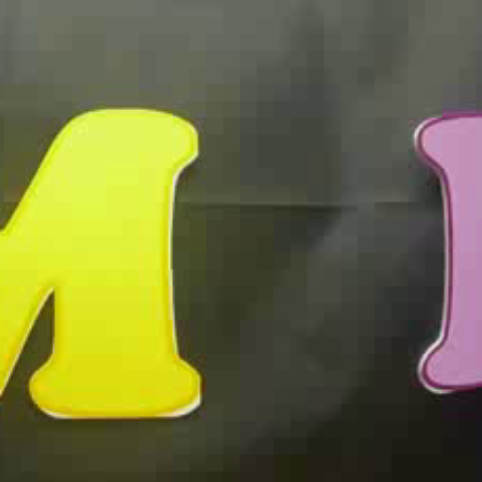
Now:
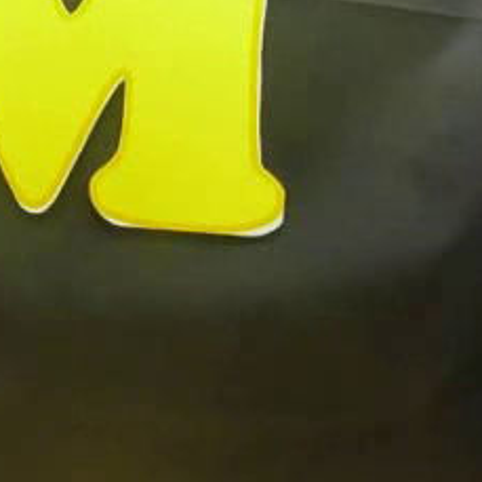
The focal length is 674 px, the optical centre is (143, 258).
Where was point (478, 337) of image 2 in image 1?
[379, 471]
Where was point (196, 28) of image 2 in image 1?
[111, 235]
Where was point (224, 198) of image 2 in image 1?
[148, 387]
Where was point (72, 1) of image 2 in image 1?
[1, 218]
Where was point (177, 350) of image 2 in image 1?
out of view
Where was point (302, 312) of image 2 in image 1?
[224, 471]
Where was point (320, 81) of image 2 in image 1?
[221, 274]
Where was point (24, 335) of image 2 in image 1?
out of view
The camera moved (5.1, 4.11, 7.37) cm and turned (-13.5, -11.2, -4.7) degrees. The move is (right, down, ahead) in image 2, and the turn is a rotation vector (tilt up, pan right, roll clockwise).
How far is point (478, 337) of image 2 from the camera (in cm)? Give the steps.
In image 1: (379, 471)
Lens distortion: too large to triangulate
Depth ≈ 48.9 cm
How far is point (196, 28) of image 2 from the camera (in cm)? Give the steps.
In image 1: (111, 235)
Lens distortion: too large to triangulate
Depth ≈ 47.3 cm
